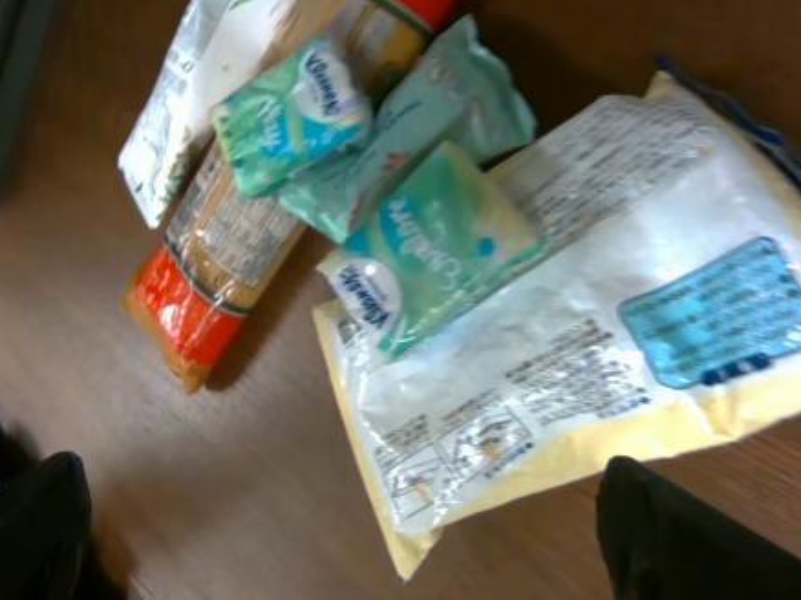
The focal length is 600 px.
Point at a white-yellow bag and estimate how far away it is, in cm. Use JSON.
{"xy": [717, 310], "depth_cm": 19.0}
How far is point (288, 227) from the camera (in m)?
0.324
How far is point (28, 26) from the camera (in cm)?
54.3
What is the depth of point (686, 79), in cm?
23.2
